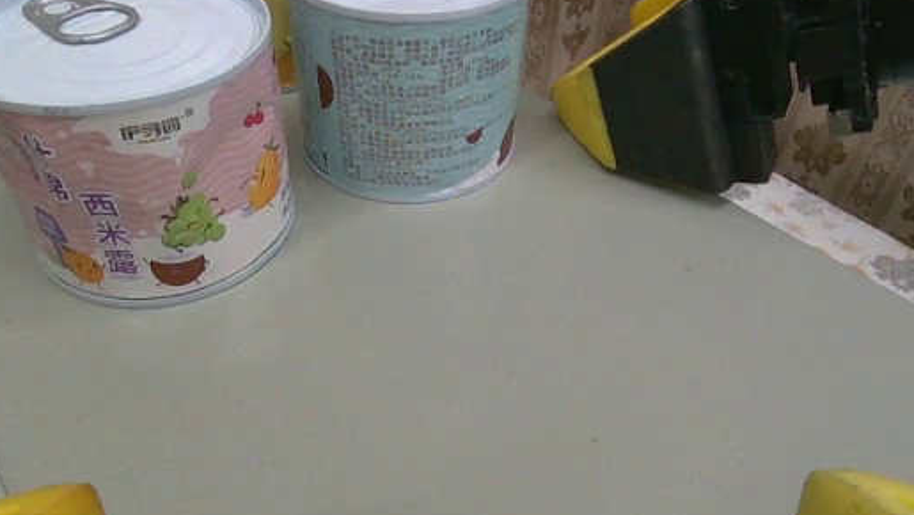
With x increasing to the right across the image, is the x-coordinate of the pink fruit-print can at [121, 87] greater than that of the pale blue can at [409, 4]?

no

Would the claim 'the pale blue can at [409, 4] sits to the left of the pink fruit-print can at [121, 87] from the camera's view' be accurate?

no

